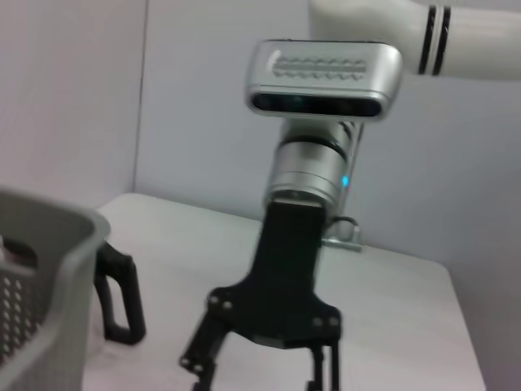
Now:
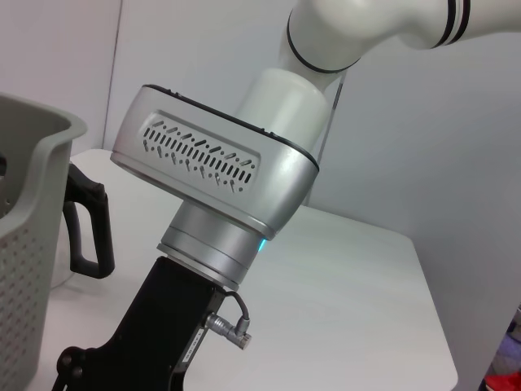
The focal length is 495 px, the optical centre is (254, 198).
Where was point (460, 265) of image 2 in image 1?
[499, 292]
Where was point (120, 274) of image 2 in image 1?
[153, 334]
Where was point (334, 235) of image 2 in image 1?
[366, 269]
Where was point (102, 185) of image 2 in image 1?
[130, 257]
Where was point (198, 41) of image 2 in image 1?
[219, 83]
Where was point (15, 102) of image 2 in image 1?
[42, 202]
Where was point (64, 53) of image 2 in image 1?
[91, 109]
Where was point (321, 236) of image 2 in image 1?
[352, 272]
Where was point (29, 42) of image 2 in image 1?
[57, 106]
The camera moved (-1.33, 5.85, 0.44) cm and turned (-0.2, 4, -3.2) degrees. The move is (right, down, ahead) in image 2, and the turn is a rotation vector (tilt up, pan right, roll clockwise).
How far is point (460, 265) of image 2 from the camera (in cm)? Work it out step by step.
Same point in image 1: (499, 292)
Lens distortion: small
Corrected for the turn = (499, 292) rotated by (0.2, -4, 3.2) degrees = (452, 300)
Parallax in y = 300 − 265 = 35 px
Pixels from centre = 300 − 198 = 102 px
Depth = (focal length × move down − pixels from centre × move ahead) ÷ parallax = (495 × 5.85 − 102 × 0.44) ÷ 35 = (2895.75 − 44.88) ÷ 35 = 2850.87 ÷ 35 = 81.5 cm
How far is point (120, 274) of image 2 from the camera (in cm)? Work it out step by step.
Same point in image 1: (153, 334)
Lens distortion: small
Corrected for the turn = (153, 334) rotated by (0.2, -4, 3.2) degrees = (109, 328)
Parallax in y = 328 − 274 = 54 px
Pixels from centre = 328 − 198 = 130 px
Depth = (focal length × move down − pixels from centre × move ahead) ÷ parallax = (495 × 5.85 − 130 × 0.44) ÷ 54 = (2895.75 − 57.2) ÷ 54 = 2838.55 ÷ 54 = 52.6 cm
